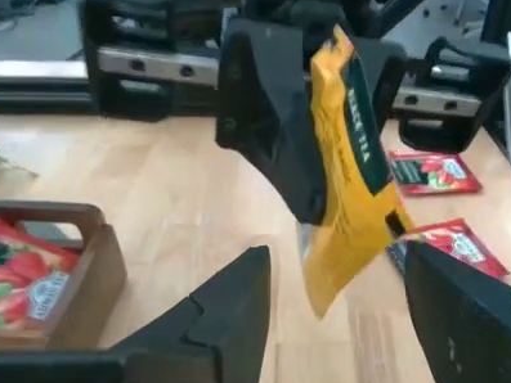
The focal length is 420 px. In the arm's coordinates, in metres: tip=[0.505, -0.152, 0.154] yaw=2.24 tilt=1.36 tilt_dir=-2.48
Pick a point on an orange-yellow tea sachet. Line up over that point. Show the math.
Orange-yellow tea sachet: pixel (346, 178)
Going straight down, the gripper lands at: (334, 254)
Gap right in the image: about 0.001 m
Gap up in the image: about 0.003 m
Image right, in the arm's axes = (cos(yaw), sin(yaw)) = (cos(2.24), sin(2.24)) = (-0.620, 0.784)
Image up, in the arm's axes = (-sin(yaw), cos(yaw)) = (-0.784, -0.620)
Move = gap right * image right + gap up * image up = 0.001 * (-0.620, 0.784) + 0.003 * (-0.784, -0.620) = (-0.003, -0.001) m
Goal = tip + move = (0.505, -0.152) + (-0.003, -0.001) = (0.502, -0.153) m
Length of the move = sqrt((-0.003)^2 + (-0.001)^2) = 0.003 m
Lined up before the move (within 0.02 m)? 0.003 < 0.02, so yes
